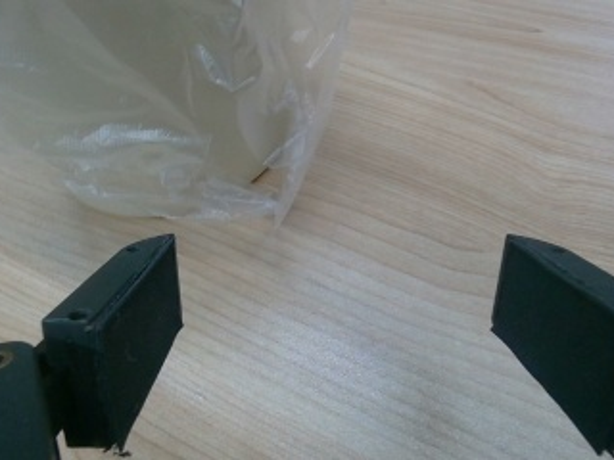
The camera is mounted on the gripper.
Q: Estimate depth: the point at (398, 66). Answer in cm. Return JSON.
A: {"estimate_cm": 22.8}
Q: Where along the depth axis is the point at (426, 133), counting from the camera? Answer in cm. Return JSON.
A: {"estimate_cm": 20.1}
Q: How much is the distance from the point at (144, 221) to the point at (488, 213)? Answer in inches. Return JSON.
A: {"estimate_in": 5.9}
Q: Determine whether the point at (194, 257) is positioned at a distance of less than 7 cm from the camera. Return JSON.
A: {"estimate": false}
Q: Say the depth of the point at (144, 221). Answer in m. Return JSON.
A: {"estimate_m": 0.186}
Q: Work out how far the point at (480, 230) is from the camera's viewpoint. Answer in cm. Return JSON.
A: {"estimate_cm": 17.2}
